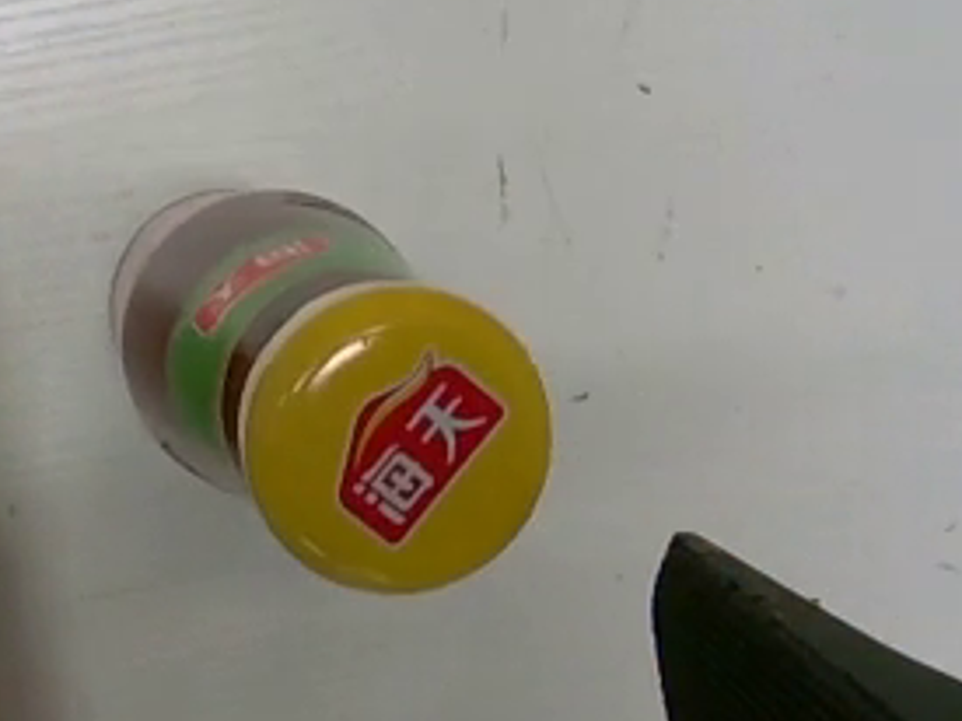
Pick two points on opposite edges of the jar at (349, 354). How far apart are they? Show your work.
Actual span ≈ 2.8 cm
Edge pixels: (244, 487), (412, 277)
Apparent span = √((412 - 244)² + (487 - 277)²) = 269 px
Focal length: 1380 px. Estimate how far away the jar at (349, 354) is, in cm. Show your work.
Depth = focal length · actual span / apparent span = 1380 · 2.8 / 269 = 14.4 cm
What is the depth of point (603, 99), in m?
0.334
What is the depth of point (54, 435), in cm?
32.6
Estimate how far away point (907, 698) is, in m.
0.098
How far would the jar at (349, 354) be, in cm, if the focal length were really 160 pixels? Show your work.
Depth = focal length · actual span / apparent span = 160 · 2.8 / 269 = 1.7 cm
